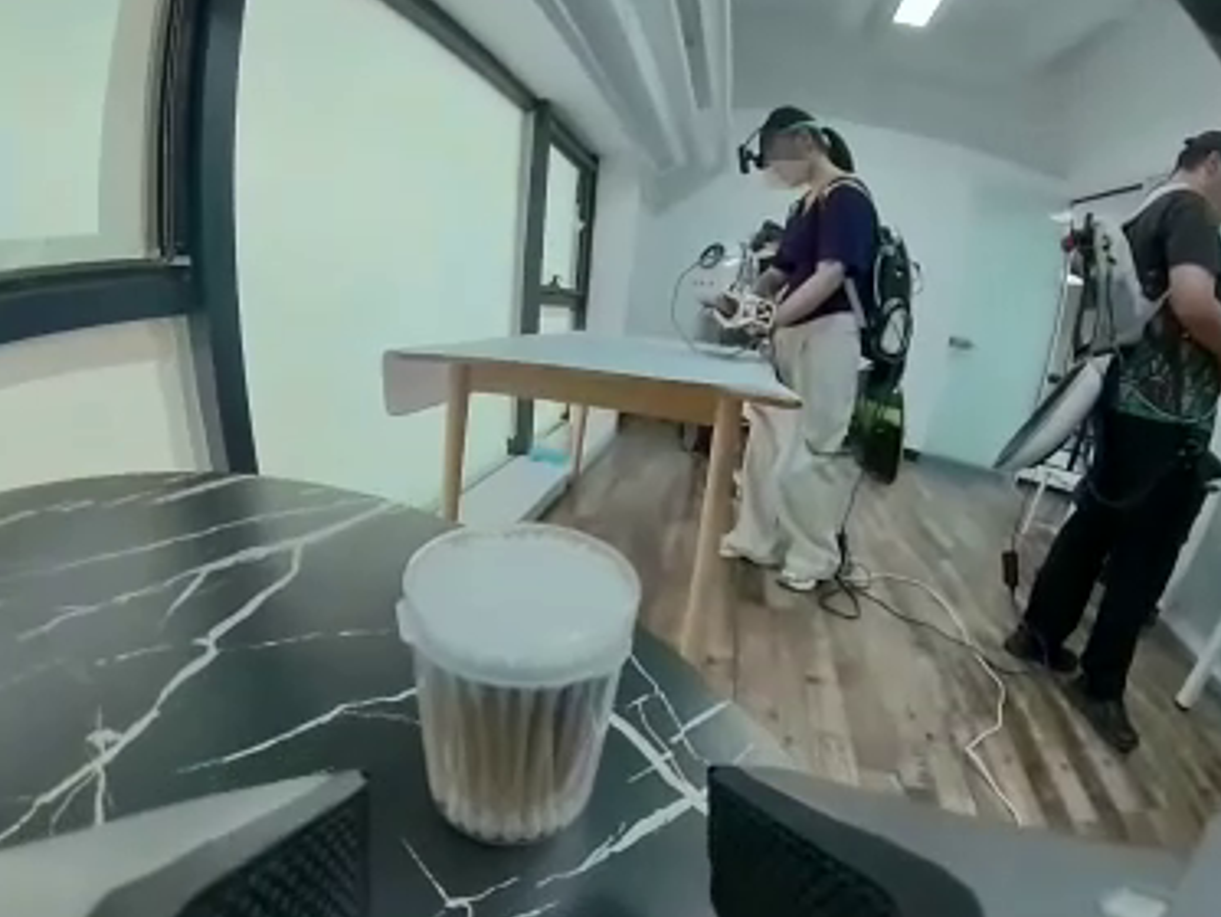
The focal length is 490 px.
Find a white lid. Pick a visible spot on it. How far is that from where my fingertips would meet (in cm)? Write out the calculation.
Where the fingertips would meet: at (574, 760), depth ~ 11.0 cm
White lid: at (531, 600), depth ~ 10.8 cm
Forward = object depth - fingertip depth = 10.8 - 11.0 = -0.2 cm
Right of the fingertips ~ -1.0 cm
Down from the fingertips ~ -3.9 cm
Total distance = sqrt(forward**2 + right**2 + down**2) = sqrt((-0.2)**2 + (-1.0)**2 + (-3.9)**2) = 4.0 cm
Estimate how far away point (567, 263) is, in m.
2.792
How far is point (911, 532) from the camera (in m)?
2.175
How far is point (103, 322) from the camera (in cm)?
60.6
